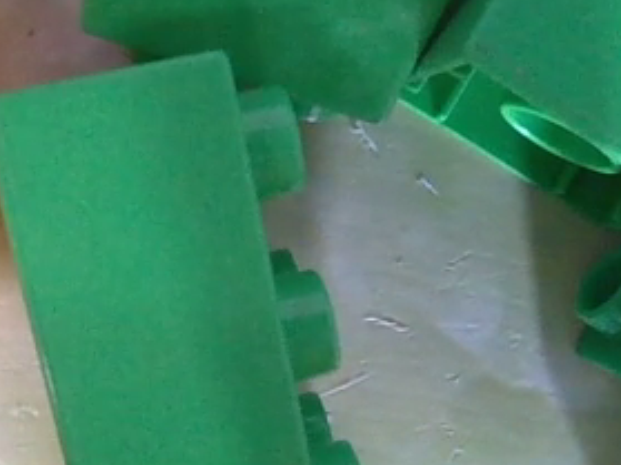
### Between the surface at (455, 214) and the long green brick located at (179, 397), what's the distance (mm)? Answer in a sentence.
The direct distance between the surface at (455, 214) and the long green brick located at (179, 397) works out to 46 millimeters.

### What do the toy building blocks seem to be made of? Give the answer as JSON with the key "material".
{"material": "plastic"}

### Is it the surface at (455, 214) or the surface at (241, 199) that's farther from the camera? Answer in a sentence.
Comparing the surface at (241, 199) and the surface at (455, 214), the more distant object is the surface at (455, 214).

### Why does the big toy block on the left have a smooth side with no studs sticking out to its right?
It does have studs on its right.

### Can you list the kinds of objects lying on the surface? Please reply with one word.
Bricks

